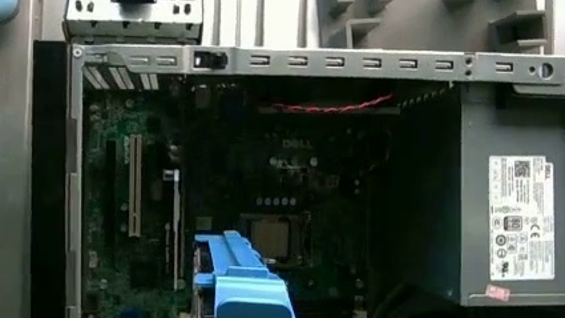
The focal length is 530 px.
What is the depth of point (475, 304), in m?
0.32
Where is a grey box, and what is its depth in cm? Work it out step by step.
Location: (521, 209)
Edges: (480, 304), (493, 88)
Size in the image = √((493 − 480)² + (304 − 88)²) = 216 px
Real size ≈ 13.5 cm
Distance from the camera = focal length × real size ÷ size in the image = 530 × 13.5 ÷ 216 = 33.1 cm
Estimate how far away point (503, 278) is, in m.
0.32
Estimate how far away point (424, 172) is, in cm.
37.3
